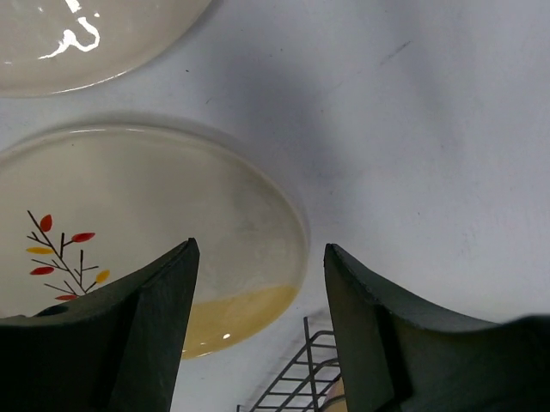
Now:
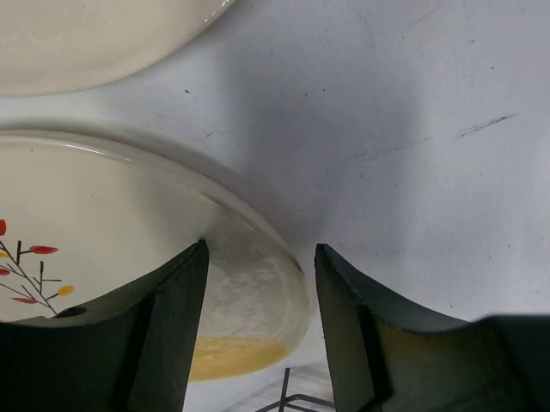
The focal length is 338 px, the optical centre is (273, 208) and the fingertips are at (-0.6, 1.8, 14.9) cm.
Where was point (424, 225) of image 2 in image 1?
[376, 142]
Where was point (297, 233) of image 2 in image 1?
[285, 173]
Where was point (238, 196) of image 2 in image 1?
[235, 150]
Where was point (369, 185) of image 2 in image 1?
[329, 117]
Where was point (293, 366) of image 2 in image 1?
[310, 314]
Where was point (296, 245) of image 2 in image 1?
[286, 184]
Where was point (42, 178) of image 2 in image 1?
[82, 167]
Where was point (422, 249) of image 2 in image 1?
[380, 163]
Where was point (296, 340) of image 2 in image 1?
[301, 275]
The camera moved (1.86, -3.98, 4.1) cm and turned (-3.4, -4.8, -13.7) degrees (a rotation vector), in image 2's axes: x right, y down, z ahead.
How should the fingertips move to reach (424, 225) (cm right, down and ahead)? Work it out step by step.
Match in image 1: (376, 142)
Lens distortion: small
Without the rotation = (376, 142) rotated by (3.4, 4.8, 13.7) degrees = (425, 150)
Shift in y = 150 - 225 = -75 px
Pixels from centre = 150 - 208 = -58 px
Depth = (focal length · move down - pixels from centre · move ahead) / shift = (338 · (-3.98) - (-58) · 4.1) / (-75) = (-1345.24 - (-237.8)) / (-75) = -1107.44 / (-75) = 14.8 cm
Right of the camera = (x - centre x) · depth / focal length = (424 - 273) · 14.8 / 338 = 6.6 cm
Down from the camera = (y - centre y) · depth / focal length = (225 - 208) · 14.8 / 338 = 0.7 cm
Offset = (right, down, depth) - fingertips = (6.6, 0.7, 14.8) - (-0.6, 1.8, 14.9) = (7.2, -1.1, -0.1) cm
Between the fingers? no
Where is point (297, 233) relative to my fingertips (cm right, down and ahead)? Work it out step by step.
Match in image 1: (285, 173)
Lens distortion: small
Without the rotation = (285, 173) rotated by (3.4, 4.8, 13.7) degrees = (324, 160)
Shift in y = 160 - 233 = -73 px
Pixels from centre = 160 - 208 = -48 px
Depth = (focal length · move down - pixels from centre · move ahead) / shift = (338 · (-3.98) - (-48) · 4.1) / (-73) = (-1345.24 - (-196.8)) / (-73) = -1148.44 / (-73) = 15.7 cm
Right of the camera = (x - centre x) · depth / focal length = (297 - 273) · 15.7 / 338 = 1.1 cm
Down from the camera = (y - centre y) · depth / focal length = (233 - 208) · 15.7 / 338 = 1.2 cm
Offset = (right, down, depth) - fingertips = (1.1, 1.2, 15.7) - (-0.6, 1.8, 14.9) = (1.7, -0.6, 0.8) cm
Between the fingers? maybe
